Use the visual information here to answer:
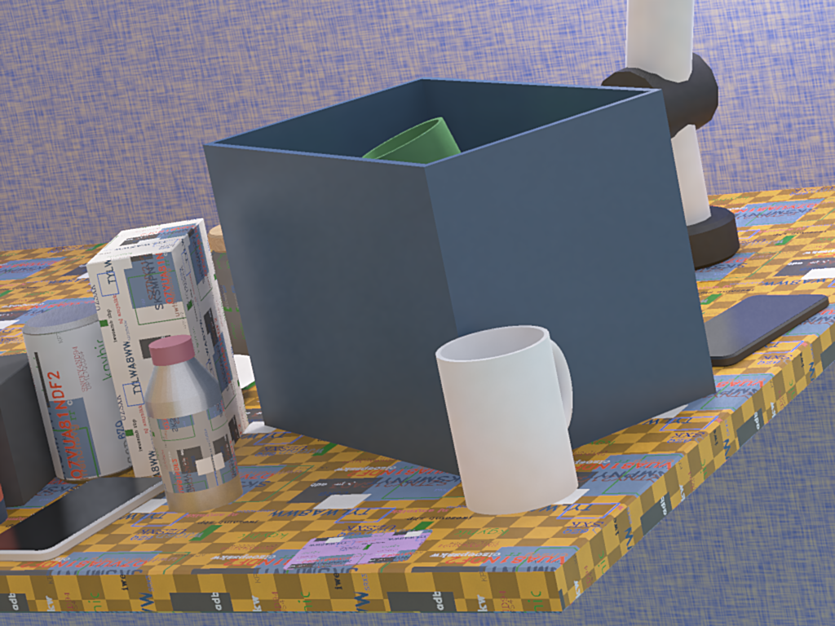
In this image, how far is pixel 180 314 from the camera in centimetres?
206.2

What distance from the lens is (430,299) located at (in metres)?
1.915

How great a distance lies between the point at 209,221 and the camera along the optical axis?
9.527 feet

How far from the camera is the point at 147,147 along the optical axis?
2912 millimetres

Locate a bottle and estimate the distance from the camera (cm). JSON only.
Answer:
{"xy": [189, 429], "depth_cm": 197.7}

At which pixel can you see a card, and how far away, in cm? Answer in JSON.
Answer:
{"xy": [358, 549], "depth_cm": 184.0}

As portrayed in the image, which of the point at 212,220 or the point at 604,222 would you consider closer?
the point at 604,222

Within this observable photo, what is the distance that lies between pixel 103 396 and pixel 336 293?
0.205 meters

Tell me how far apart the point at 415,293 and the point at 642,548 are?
2.994 ft

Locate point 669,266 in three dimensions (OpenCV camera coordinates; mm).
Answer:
(174, -32, 1989)

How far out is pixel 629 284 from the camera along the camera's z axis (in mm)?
1972

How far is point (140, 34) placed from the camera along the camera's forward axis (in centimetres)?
287.3

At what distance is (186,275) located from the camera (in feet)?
6.816

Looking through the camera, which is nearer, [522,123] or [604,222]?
[604,222]

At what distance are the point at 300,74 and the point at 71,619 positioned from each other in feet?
2.369

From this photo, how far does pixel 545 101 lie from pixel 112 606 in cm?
48.9

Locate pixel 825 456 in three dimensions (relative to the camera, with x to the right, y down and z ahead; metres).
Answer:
(0.377, 0.132, 2.658)

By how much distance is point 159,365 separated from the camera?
77.99 inches

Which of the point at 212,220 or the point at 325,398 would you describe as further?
the point at 212,220
